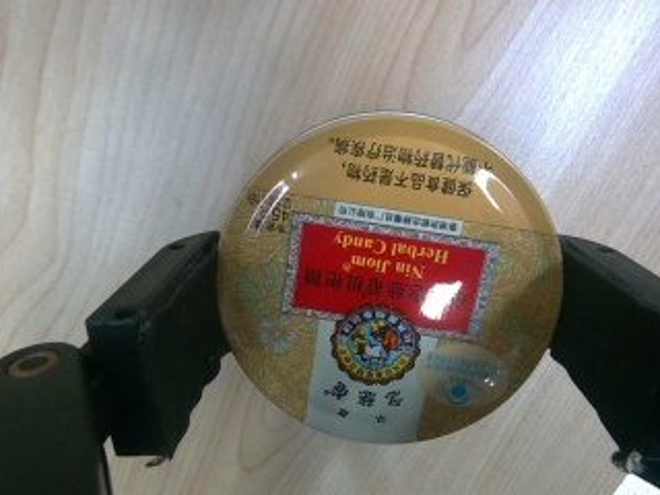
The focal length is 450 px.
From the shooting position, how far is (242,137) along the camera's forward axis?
147mm

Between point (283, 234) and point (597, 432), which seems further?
point (597, 432)

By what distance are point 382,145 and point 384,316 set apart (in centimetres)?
3.3

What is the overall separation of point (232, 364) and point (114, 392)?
0.10m

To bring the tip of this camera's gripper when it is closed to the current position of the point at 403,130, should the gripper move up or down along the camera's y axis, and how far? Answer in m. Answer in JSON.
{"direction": "up", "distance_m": 0.028}

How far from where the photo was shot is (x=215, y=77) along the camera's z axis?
0.14m

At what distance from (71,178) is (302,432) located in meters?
0.12

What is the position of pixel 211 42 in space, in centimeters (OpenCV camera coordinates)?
(-3.7, -6.5, 14.2)

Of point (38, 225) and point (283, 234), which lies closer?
point (283, 234)

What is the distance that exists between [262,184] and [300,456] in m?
0.12

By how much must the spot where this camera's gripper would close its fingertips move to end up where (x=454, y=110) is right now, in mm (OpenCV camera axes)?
(27, -51, 27)

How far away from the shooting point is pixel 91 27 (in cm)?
14.4

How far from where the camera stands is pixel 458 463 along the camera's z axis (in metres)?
0.16

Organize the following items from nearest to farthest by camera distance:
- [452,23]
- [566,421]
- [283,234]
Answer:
[283,234], [452,23], [566,421]

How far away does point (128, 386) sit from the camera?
0.07 m

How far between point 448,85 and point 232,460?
6.05 inches

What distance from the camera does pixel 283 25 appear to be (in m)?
0.14

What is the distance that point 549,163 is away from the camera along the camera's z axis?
140 mm

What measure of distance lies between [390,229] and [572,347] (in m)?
0.04

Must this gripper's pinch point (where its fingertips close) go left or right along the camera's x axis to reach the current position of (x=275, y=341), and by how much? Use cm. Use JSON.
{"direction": "left", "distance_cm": 2.4}

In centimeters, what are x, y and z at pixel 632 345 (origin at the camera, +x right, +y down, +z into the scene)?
(4.9, 1.6, 7.1)

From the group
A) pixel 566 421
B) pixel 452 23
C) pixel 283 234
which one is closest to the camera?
pixel 283 234

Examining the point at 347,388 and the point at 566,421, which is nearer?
the point at 347,388

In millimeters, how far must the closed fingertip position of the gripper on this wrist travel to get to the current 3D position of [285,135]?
61

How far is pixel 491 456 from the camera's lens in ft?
0.53

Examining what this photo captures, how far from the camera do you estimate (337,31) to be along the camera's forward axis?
0.14m

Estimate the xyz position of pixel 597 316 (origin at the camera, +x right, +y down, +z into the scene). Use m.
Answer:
(0.048, 0.012, 0.079)
